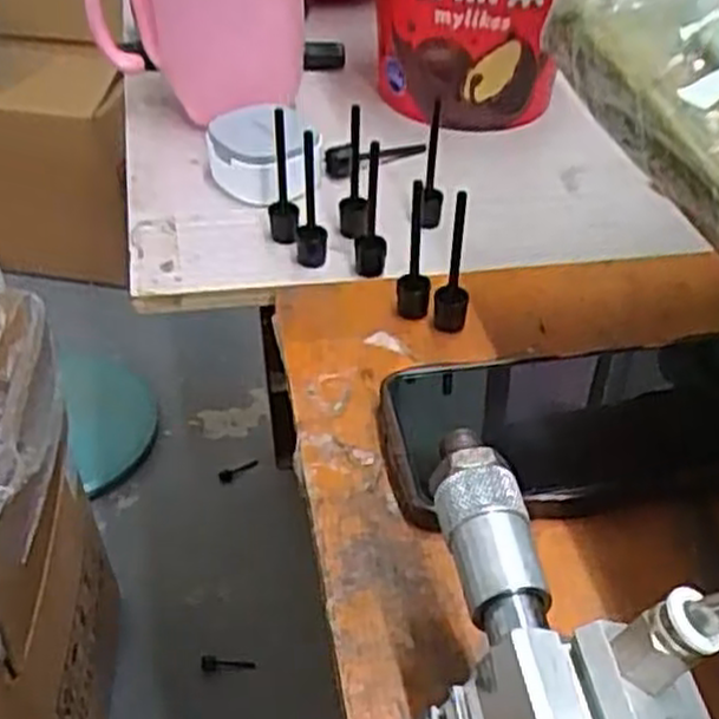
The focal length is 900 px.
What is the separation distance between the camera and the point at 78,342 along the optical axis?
150.8cm

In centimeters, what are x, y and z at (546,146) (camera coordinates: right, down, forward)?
(10.9, -11.9, 54.5)

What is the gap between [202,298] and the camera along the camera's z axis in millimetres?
437

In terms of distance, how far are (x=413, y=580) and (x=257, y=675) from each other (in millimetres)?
824

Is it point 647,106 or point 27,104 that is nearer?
point 647,106

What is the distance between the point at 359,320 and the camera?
0.41 meters

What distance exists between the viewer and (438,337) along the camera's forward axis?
40.0 cm

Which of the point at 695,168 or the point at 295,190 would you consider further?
the point at 295,190

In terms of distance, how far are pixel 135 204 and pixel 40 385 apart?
0.34 metres

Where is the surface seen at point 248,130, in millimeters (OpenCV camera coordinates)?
(-55, -111, 488)

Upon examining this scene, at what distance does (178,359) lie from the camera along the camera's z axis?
147.6cm

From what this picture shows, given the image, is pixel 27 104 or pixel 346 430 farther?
pixel 27 104

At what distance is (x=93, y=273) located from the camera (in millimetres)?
1598

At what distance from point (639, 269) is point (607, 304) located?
2.6 centimetres

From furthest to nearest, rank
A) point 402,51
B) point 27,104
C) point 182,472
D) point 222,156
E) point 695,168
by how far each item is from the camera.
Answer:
point 27,104, point 182,472, point 402,51, point 222,156, point 695,168

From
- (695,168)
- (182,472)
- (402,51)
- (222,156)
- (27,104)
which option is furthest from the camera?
(27,104)

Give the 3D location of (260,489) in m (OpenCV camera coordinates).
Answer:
(-0.141, 0.190, 1.293)

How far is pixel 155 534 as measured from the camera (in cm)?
123.3

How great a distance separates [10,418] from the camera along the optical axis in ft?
2.48

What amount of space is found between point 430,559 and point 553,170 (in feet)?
0.94

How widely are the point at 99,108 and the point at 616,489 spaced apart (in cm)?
117.2

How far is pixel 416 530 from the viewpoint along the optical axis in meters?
0.32

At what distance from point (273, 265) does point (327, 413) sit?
0.11 m
